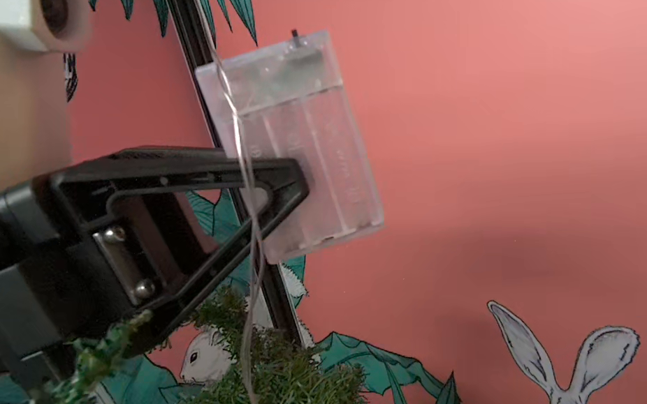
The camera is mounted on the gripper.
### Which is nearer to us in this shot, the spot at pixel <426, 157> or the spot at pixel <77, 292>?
spot at pixel <77, 292>

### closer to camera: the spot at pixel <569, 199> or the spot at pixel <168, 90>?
spot at pixel <569, 199>

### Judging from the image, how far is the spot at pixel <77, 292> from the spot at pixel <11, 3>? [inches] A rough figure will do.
4

